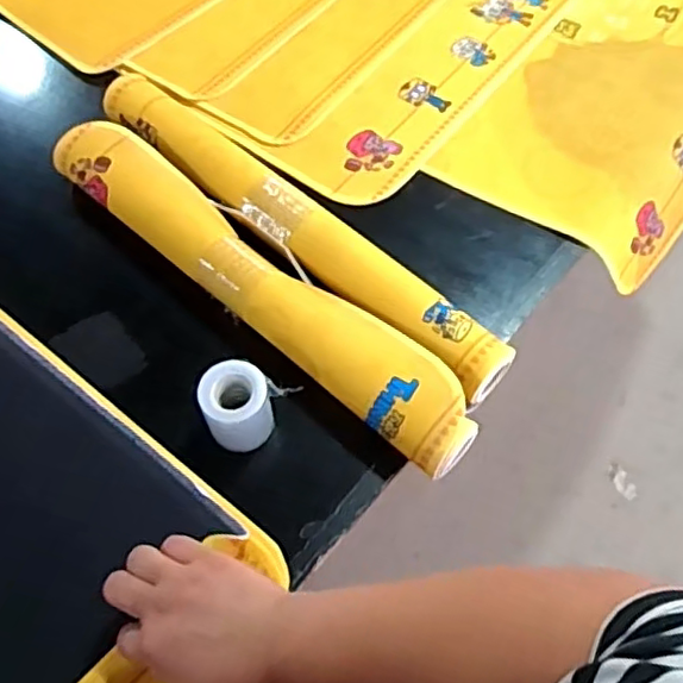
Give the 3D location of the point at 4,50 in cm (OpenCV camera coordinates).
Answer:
(-39.4, -34.0, 83.5)

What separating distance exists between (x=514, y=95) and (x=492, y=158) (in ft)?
0.35

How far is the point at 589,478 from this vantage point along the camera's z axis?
5.050 feet

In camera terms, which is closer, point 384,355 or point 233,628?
point 233,628

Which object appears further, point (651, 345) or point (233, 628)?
point (651, 345)

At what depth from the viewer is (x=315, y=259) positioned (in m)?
0.67

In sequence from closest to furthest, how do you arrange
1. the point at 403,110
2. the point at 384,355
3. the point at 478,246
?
the point at 384,355
the point at 478,246
the point at 403,110

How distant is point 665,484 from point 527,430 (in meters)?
0.31

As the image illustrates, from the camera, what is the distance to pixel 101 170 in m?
0.70

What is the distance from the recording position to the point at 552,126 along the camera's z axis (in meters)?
0.79

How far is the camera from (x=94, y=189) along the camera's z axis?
0.71 m

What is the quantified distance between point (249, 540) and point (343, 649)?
0.515 feet

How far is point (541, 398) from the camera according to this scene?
1.57 meters

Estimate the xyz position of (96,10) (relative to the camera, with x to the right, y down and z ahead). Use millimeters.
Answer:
(-298, -404, 871)

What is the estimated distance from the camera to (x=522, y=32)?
2.879 ft

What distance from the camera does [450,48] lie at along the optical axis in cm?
85.7

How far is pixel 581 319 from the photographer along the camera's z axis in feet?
5.16

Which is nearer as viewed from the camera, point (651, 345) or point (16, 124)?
point (16, 124)

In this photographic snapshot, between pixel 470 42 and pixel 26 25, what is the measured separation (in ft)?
1.75

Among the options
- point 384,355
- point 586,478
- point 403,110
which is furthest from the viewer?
point 586,478

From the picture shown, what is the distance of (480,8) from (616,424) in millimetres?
1000

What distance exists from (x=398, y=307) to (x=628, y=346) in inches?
43.66

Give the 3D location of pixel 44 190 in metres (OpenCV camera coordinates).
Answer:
(-0.315, -0.160, 0.759)
